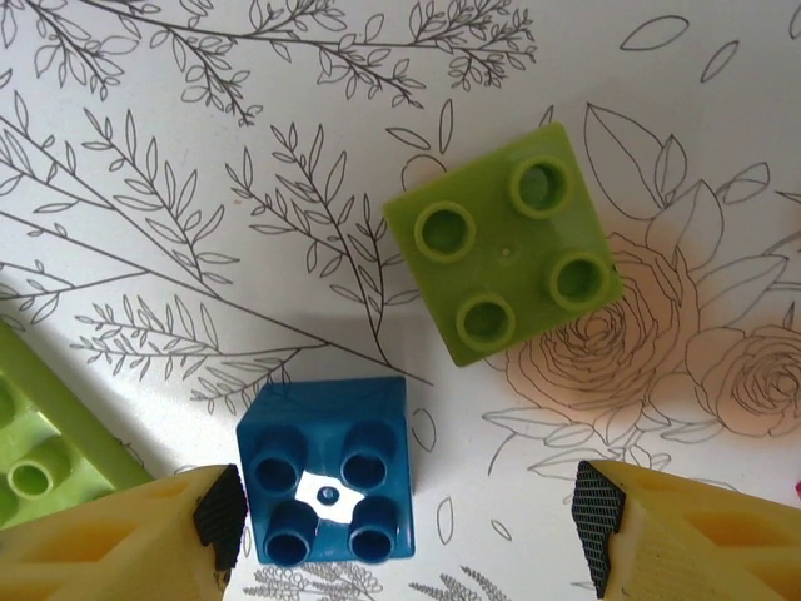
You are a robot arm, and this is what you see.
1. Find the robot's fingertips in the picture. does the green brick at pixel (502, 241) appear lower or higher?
higher
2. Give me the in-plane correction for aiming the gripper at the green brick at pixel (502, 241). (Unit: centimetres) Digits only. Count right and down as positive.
[1.5, -4.7]
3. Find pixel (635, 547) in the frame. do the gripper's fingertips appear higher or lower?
higher
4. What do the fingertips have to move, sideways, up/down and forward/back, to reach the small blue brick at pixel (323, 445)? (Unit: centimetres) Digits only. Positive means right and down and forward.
[-1.6, -0.8, 0.3]
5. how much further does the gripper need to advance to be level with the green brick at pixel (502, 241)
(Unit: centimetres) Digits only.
0.6
